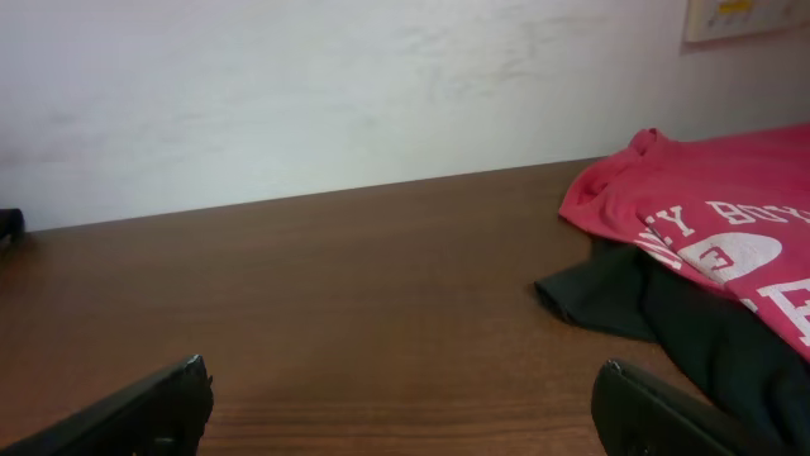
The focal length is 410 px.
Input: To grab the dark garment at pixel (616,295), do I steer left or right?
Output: Right
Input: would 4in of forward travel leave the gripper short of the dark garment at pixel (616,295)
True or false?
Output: True
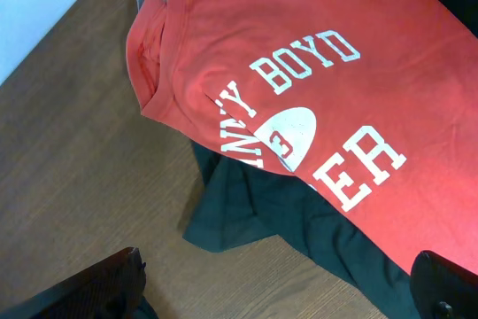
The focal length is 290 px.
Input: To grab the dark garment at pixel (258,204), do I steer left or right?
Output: Left
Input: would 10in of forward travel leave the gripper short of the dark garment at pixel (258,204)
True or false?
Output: False
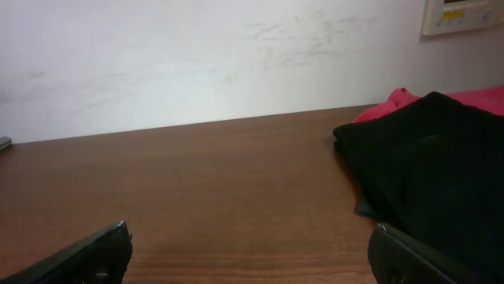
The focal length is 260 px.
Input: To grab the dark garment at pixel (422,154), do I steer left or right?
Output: Right
